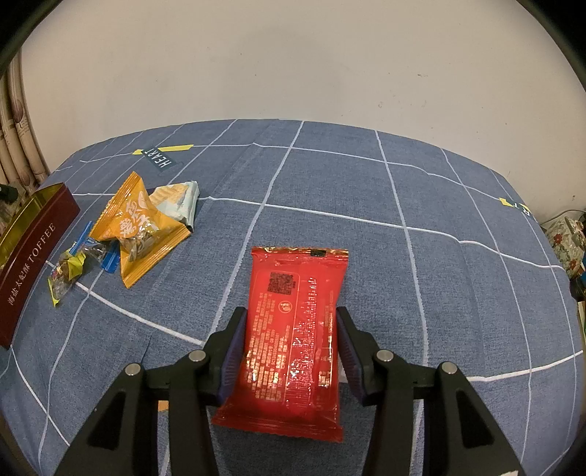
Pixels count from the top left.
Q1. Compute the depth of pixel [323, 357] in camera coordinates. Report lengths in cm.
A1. 9.7

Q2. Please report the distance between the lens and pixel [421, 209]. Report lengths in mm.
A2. 193

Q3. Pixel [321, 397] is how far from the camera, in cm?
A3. 8.6

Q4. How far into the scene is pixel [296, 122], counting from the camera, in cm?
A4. 33.9

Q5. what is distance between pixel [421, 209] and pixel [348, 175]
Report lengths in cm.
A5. 8.6

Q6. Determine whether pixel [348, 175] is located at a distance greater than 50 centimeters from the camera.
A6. Nope

